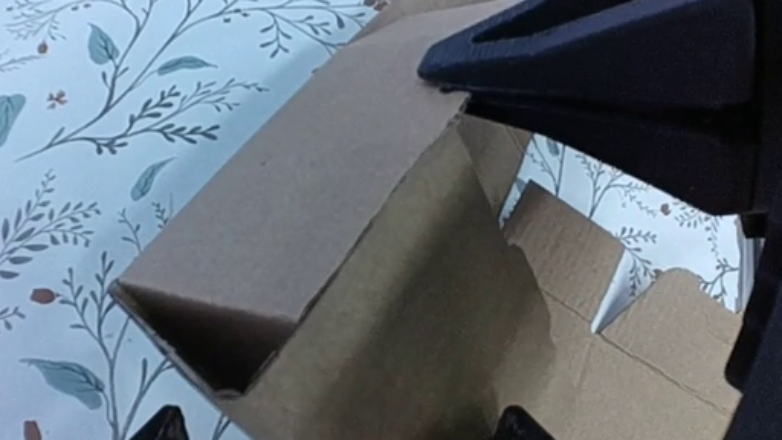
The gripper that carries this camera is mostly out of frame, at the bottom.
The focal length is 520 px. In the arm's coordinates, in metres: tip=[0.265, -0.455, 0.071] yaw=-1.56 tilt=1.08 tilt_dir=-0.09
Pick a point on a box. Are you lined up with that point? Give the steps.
Box: at (339, 291)
Going straight down, the gripper lands at: (342, 438)
Error right in the image ≈ -0.006 m
Error up in the image ≈ 0.019 m
Image right, in the arm's axes = (cos(yaw), sin(yaw)) = (cos(-1.56), sin(-1.56)) = (0.011, -1.000)
Image up, in the arm's axes = (-sin(yaw), cos(yaw)) = (1.000, 0.011)
Move = error right × image right + error up × image up = -0.006 × (0.011, -1.000) + 0.019 × (1.000, 0.011) = (0.019, 0.006) m
Target = tip + move = (0.265, -0.455) + (0.019, 0.006) = (0.284, -0.449) m
Length of the move = √(0.019² + 0.006²) = 0.01992 m
Lined up (within 0.02 m)? 0.01992 < 0.02, so yes
